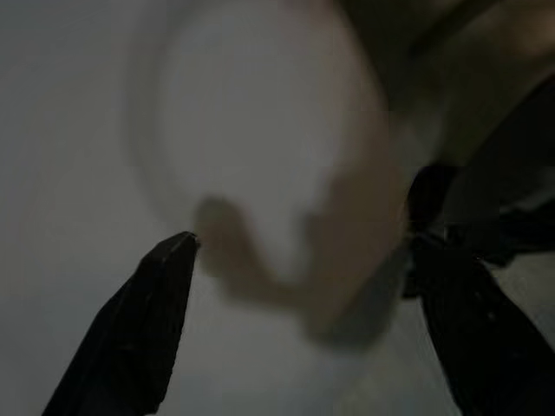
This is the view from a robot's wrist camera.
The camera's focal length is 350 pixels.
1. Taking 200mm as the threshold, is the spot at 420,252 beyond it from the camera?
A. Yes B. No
B
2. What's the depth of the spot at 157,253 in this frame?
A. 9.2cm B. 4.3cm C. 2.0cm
A
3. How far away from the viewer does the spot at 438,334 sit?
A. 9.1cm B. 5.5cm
A
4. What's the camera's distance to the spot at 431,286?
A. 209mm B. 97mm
B
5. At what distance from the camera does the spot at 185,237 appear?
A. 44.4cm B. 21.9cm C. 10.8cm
C
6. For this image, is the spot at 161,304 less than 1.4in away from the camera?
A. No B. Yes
A
